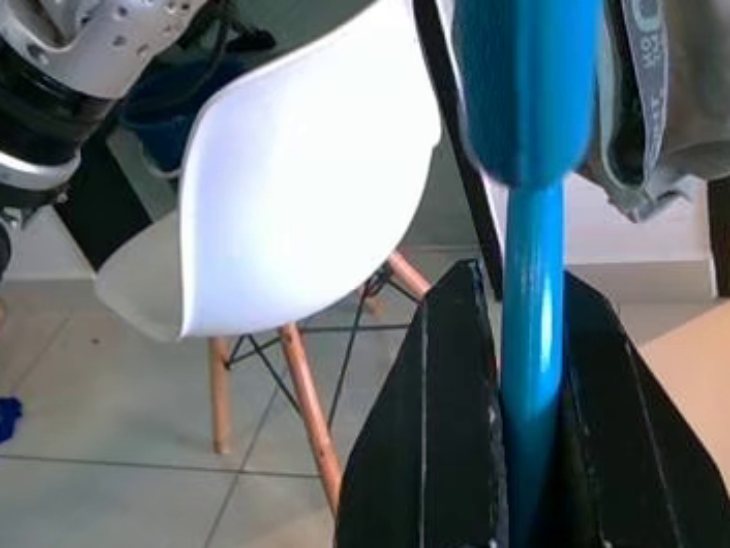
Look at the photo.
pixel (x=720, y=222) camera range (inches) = 44.0
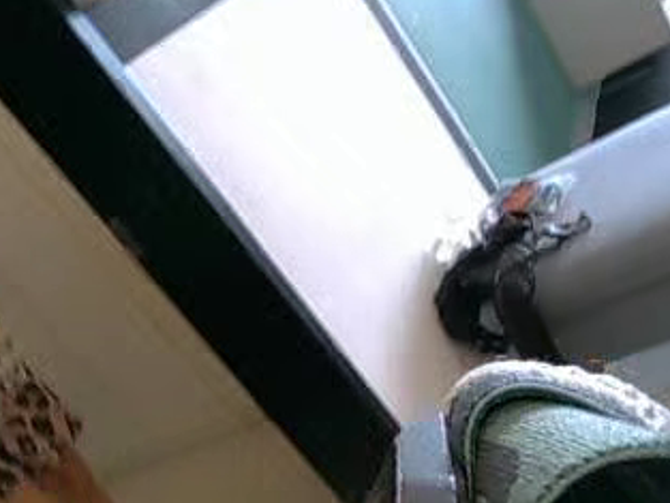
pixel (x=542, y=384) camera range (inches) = 4.0
